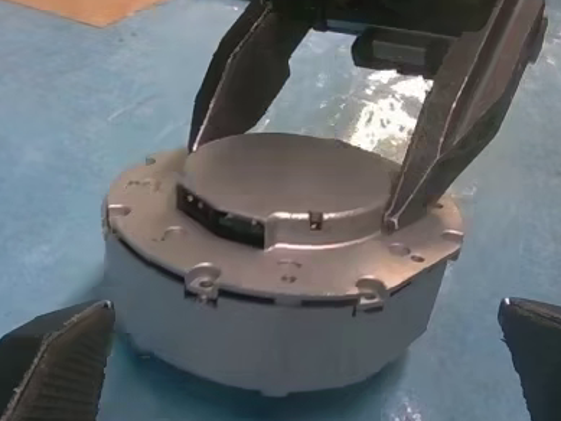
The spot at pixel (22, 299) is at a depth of 6.0 inches.
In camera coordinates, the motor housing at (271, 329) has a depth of 4.8 inches.
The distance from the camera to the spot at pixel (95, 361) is 3.6 inches.
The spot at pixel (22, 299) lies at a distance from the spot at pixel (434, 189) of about 4.5 inches.
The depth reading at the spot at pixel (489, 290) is 7.5 inches.
